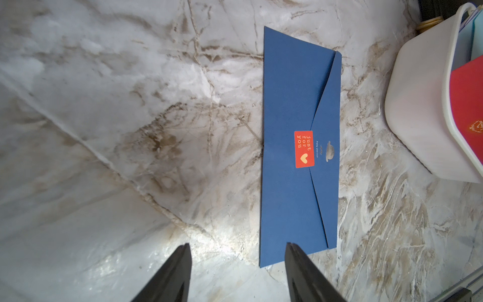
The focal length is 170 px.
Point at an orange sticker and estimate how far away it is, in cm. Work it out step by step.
Position in the image: (304, 137)
Opposite edges: (303, 131), (305, 166)
Apparent span = sqrt((305 - 303)^2 + (166 - 131)^2) = 35 px
True span: about 3.7 cm
Depth = focal length * true span / apparent span = 170 * 3.7 / 35 = 18.0 cm
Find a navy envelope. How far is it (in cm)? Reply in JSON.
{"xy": [302, 66], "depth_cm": 18.4}
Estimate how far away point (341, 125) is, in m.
0.211
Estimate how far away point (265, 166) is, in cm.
16.5
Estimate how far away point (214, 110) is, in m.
0.146
